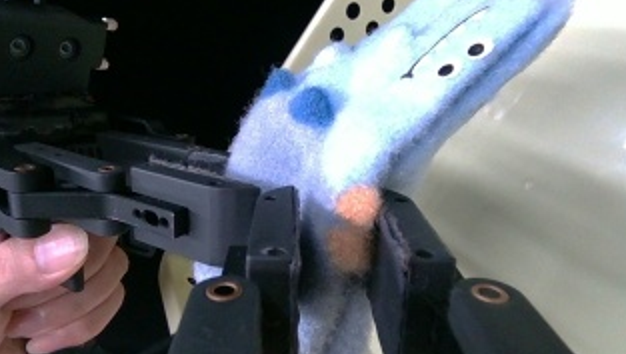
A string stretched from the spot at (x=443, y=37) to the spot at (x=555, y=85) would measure 147 millimetres.
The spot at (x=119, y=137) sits 169 millimetres from the camera.
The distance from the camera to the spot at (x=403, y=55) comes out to 98 millimetres.
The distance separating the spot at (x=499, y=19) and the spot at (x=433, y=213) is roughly 158 millimetres.
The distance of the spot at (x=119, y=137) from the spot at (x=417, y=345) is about 142 millimetres.
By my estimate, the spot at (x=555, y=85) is 210 millimetres from the camera.
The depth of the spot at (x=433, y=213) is 233 millimetres.
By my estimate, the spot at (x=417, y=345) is 73 millimetres from the camera.
